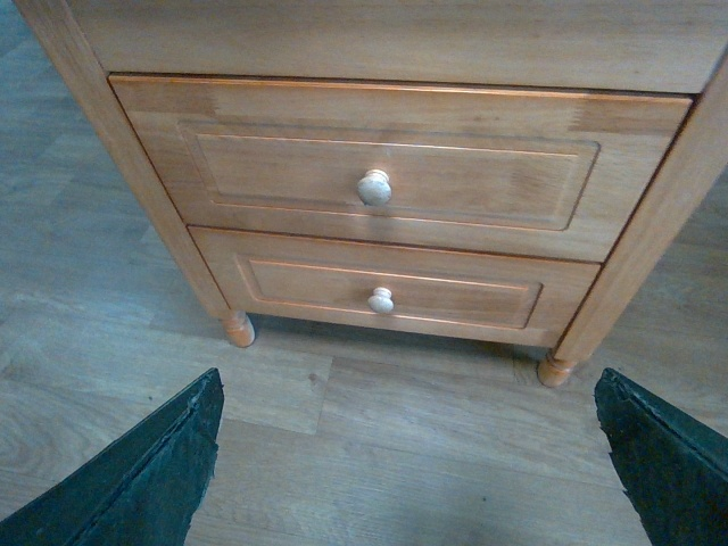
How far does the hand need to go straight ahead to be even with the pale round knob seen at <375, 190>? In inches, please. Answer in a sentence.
The forward distance from the fingertips along the gripper's pointing direction to the pale round knob seen at <375, 190> is 9.0 in.

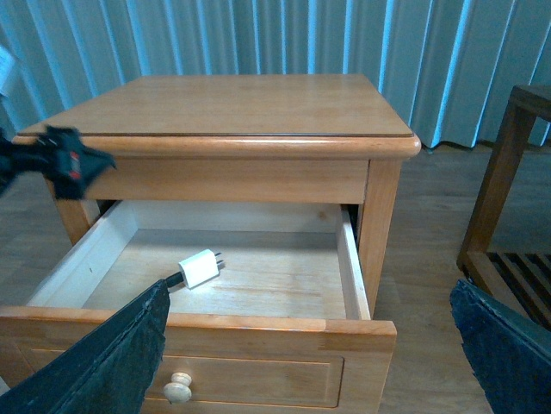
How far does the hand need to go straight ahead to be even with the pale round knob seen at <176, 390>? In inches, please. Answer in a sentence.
The forward distance from the fingertips along the gripper's pointing direction to the pale round knob seen at <176, 390> is 3.4 in.

